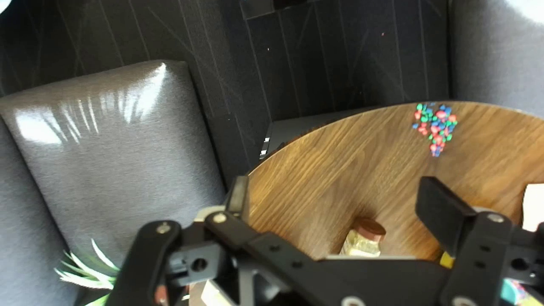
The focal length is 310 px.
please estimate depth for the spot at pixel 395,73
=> 140.8cm from the camera.
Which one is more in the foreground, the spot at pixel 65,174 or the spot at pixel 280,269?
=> The closer one is the spot at pixel 280,269.
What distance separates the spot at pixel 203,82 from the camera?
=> That's 144.8cm.
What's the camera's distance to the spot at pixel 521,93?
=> About 104.1cm from the camera.
